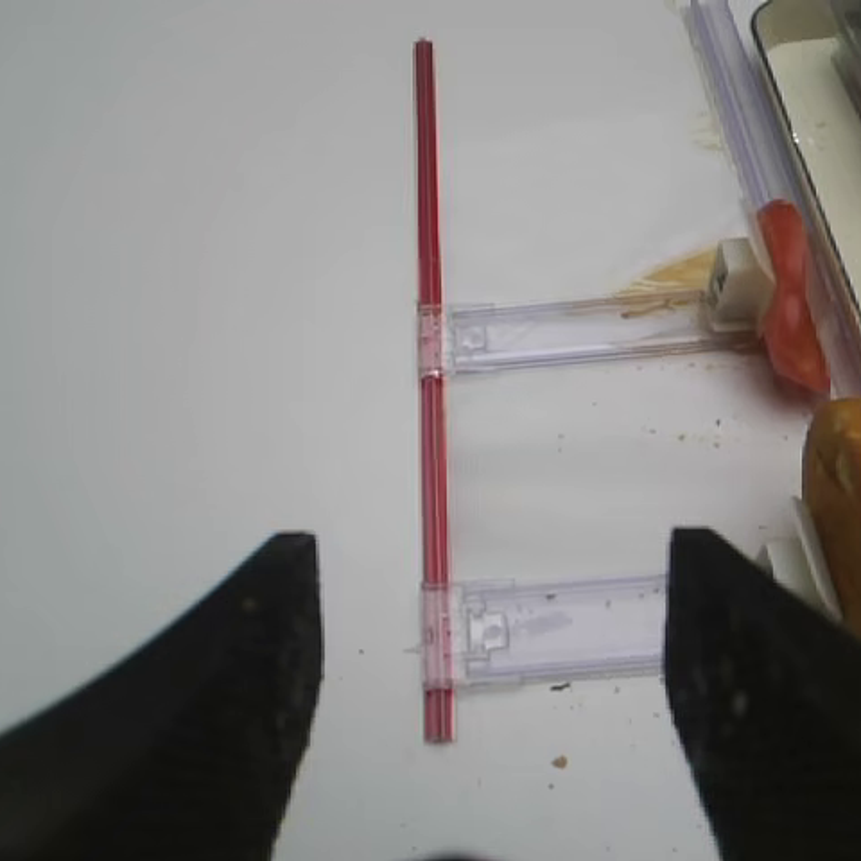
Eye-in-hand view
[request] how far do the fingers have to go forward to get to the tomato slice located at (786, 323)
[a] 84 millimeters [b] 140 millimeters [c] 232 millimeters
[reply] c
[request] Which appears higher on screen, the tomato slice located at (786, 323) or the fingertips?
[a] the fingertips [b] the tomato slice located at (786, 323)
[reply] b
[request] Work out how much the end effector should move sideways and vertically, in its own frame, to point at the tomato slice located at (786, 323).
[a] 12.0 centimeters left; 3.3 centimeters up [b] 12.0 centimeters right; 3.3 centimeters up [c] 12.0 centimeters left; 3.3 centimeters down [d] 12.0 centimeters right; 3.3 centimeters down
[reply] d
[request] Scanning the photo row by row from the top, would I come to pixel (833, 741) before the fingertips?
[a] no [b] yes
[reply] a
